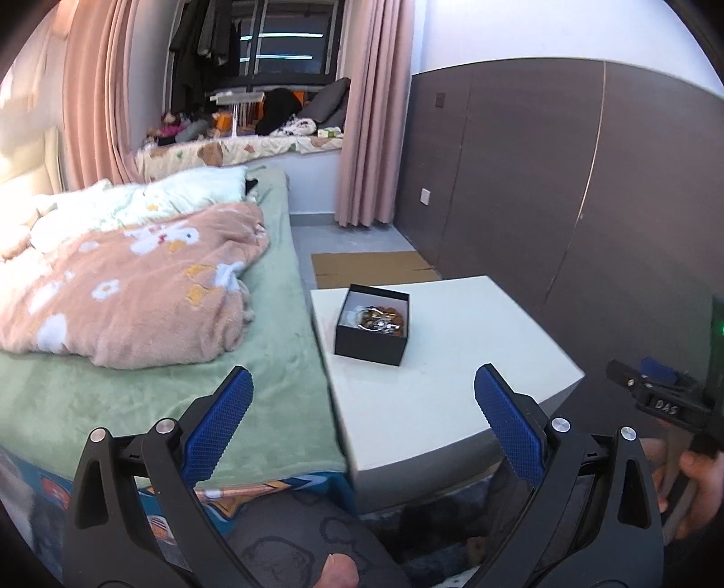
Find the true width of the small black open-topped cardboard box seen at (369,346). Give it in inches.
It measures about 4.4 in.
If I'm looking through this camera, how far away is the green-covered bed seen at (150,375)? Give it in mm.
Looks like 319 mm.
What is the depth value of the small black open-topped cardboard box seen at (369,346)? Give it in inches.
The camera is 15.8 in from the small black open-topped cardboard box seen at (369,346).
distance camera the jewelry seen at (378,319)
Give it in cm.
The camera is 45.7 cm from the jewelry seen at (378,319).
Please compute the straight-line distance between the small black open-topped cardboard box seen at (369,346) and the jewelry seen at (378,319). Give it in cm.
Just about 6.7 cm.
